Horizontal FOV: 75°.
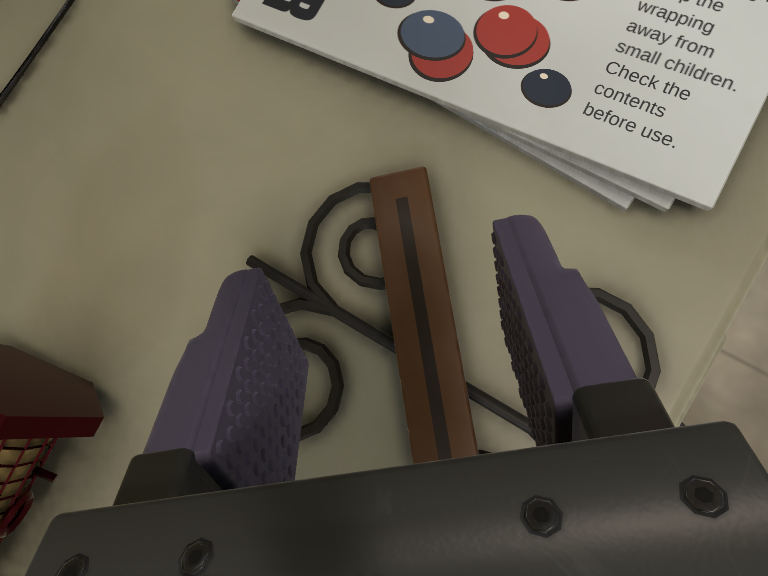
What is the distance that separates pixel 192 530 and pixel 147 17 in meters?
0.341

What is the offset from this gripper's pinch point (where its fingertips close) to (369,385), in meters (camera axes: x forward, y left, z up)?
(0.114, 0.009, -0.045)

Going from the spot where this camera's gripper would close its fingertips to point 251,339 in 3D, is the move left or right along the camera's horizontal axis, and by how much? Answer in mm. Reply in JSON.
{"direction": "left", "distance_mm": 30}

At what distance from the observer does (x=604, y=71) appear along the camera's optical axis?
24.0 centimetres

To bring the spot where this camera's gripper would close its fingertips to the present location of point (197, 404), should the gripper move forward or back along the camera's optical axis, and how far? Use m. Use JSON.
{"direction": "back", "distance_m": 0.040}

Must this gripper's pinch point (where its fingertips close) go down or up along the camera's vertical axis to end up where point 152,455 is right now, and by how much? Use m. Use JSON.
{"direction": "down", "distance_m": 0.025}

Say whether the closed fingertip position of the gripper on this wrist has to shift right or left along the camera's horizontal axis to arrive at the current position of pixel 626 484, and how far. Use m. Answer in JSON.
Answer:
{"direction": "right", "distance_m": 0.027}

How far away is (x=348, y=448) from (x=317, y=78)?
20.3cm

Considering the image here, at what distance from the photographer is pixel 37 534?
26.0cm

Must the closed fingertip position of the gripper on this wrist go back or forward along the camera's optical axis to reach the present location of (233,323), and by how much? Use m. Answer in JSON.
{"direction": "back", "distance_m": 0.023}

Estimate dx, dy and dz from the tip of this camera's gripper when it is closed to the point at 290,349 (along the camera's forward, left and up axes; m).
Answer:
(0.000, 0.026, -0.013)

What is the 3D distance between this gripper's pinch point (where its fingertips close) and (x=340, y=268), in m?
0.131

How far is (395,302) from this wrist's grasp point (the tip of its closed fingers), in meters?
0.108

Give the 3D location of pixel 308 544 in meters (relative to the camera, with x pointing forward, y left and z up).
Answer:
(0.061, 0.009, -0.032)

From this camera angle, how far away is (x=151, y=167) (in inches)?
11.45

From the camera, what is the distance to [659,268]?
0.233 meters

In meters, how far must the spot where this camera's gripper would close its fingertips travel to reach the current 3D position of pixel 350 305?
0.125

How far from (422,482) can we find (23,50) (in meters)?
0.398

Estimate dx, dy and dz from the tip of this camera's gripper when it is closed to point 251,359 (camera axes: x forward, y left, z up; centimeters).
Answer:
(-2.4, 3.0, -1.2)

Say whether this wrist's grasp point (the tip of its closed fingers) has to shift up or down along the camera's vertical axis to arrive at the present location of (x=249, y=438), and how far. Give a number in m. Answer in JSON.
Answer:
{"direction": "down", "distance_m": 0.027}
